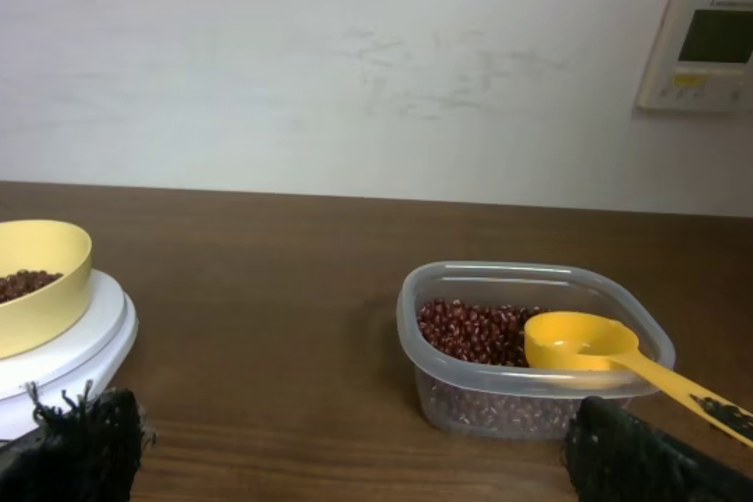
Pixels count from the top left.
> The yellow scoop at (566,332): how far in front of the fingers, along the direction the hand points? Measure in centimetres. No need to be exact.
18 centimetres
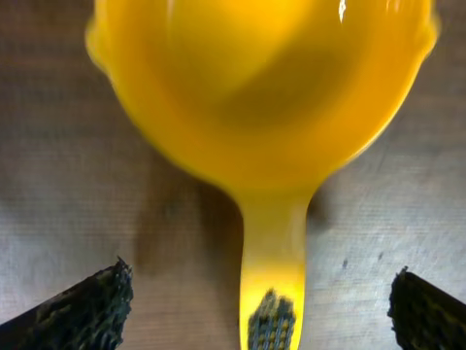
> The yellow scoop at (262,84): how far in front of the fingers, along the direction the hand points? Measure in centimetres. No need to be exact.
2 centimetres
